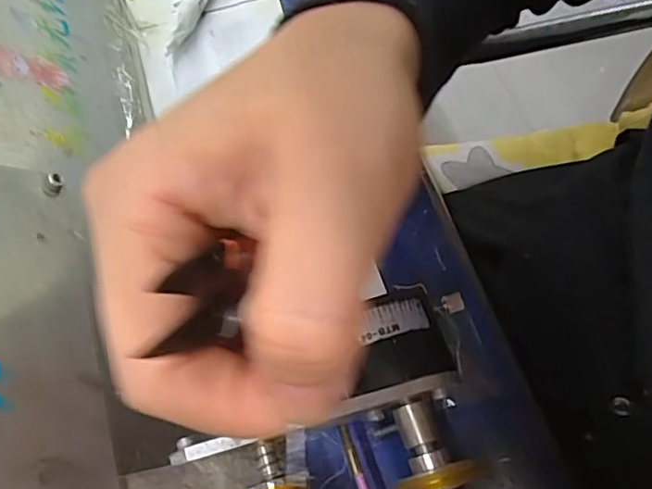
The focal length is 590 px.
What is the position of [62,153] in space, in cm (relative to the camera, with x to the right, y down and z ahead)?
(-12.8, -4.4, 27.7)

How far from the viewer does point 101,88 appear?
31.9 centimetres

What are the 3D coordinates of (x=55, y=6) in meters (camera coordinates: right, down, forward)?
(-0.154, -0.134, 0.325)

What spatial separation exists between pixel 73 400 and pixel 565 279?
1.137ft

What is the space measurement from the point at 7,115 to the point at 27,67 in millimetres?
36

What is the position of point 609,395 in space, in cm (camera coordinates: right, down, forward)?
(17.6, 9.6, 38.6)

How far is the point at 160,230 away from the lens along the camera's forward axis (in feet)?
0.390

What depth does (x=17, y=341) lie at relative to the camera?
17.8 cm

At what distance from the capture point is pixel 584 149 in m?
0.654

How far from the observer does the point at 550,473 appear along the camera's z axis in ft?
0.910

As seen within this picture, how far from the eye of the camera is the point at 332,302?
0.346 feet

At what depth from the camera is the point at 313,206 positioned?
10.9cm

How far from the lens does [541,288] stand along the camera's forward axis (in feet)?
1.435

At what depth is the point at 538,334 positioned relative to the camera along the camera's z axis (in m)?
0.434

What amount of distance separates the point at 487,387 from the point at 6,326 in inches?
8.47
